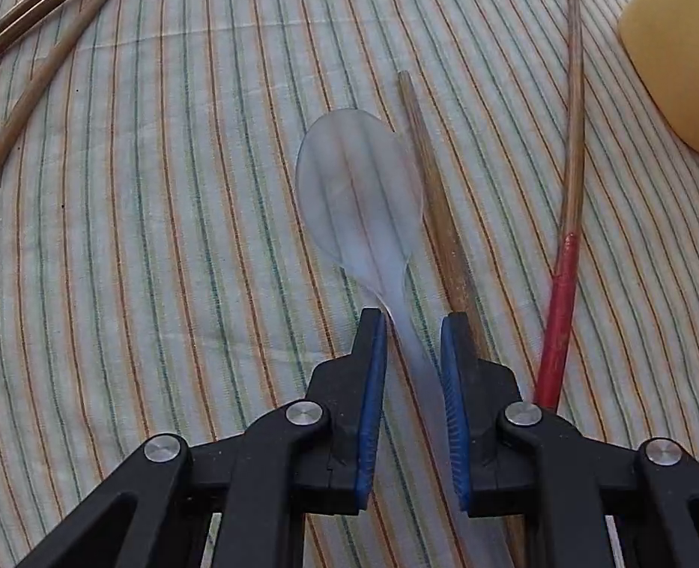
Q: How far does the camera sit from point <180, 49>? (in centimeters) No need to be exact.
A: 14 centimeters
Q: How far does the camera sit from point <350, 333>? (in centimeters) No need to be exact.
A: 13 centimeters
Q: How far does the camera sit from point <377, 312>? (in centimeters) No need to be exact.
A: 12 centimeters
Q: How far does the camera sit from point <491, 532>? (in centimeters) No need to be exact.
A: 12 centimeters
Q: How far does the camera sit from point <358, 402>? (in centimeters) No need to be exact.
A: 9 centimeters
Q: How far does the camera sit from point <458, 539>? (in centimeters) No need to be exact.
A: 12 centimeters
